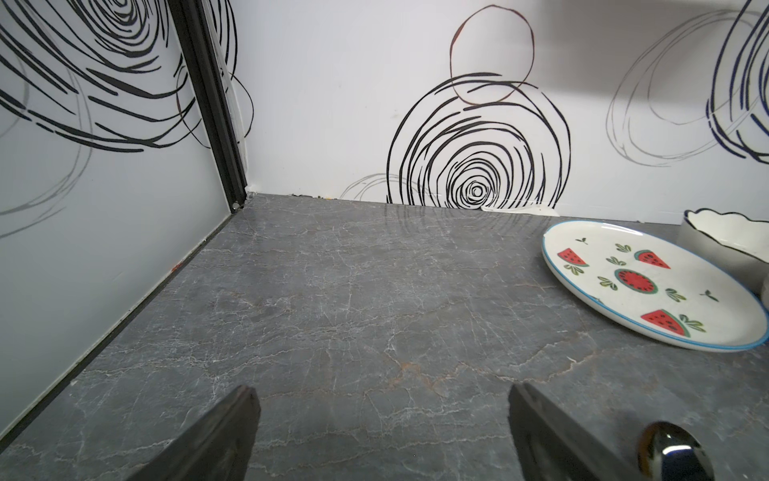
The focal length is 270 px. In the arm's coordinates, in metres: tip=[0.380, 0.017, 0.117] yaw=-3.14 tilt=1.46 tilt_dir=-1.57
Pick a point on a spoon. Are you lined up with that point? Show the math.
Spoon: at (674, 458)
Where the gripper would land, going straight down: below the image
Gap right in the image: about 0.190 m
Gap up in the image: about 0.020 m
Image right, in the arm's axes = (cos(yaw), sin(yaw)) = (cos(-3.14), sin(-3.14)) = (-1.000, -0.002)
Image up, in the arm's axes = (-sin(yaw), cos(yaw)) = (0.002, -1.000)
Move = gap right * image right + gap up * image up = 0.190 * (-1.000, -0.002) + 0.020 * (0.002, -1.000) = (-0.190, -0.020) m
Target = tip + move = (0.380, 0.017) + (-0.190, -0.020) = (0.190, -0.003) m
Distance to move = sqrt((-0.190)^2 + (-0.020)^2) = 0.191 m
Lined up (within 0.02 m)? 0.191 >= 0.02, so no
